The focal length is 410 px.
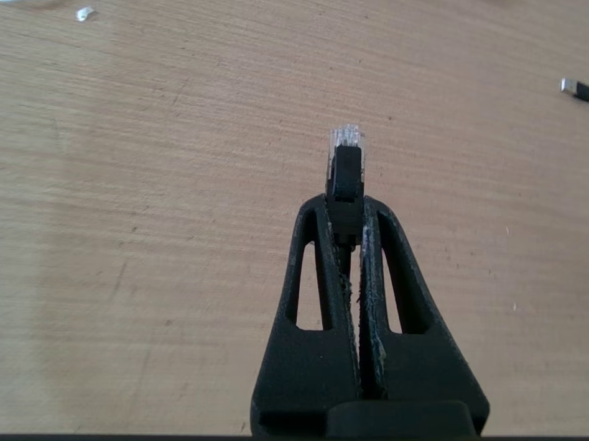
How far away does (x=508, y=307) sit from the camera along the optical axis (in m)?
0.274

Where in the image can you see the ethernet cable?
[346, 169]

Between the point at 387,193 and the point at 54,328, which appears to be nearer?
the point at 54,328

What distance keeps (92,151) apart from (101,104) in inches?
1.11

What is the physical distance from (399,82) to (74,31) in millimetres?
208

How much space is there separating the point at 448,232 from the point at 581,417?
0.534 ft

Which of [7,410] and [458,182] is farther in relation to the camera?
[458,182]

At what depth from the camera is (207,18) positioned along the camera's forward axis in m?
0.258

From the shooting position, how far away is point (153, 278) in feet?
0.710

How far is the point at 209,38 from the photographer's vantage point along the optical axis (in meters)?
0.255

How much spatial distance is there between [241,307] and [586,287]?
0.864 ft

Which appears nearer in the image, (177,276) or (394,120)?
(177,276)

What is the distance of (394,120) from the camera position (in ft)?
0.917

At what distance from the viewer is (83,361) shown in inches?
7.87

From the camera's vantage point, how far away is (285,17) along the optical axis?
27.3 cm

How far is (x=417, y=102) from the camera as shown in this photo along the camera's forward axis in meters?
0.289

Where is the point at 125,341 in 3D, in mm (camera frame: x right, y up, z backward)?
(-85, -62, -207)

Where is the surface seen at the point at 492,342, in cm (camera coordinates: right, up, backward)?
(13.3, -8.2, -26.4)
